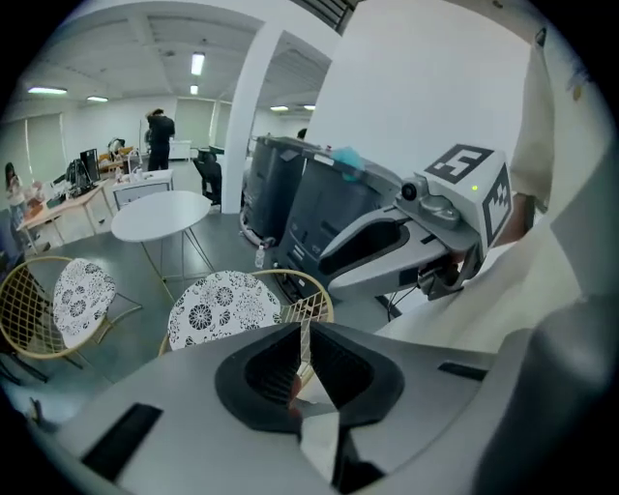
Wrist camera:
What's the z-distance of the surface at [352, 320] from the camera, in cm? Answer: Around 111.5 centimeters.
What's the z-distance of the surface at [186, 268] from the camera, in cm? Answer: Around 98.0 centimeters.
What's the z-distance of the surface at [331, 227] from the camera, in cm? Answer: Around 73.7 centimeters.
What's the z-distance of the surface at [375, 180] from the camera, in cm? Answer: Around 57.9 centimeters.
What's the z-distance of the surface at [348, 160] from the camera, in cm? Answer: Around 58.4 centimeters.
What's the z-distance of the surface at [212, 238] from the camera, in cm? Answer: Around 132.6 centimeters.
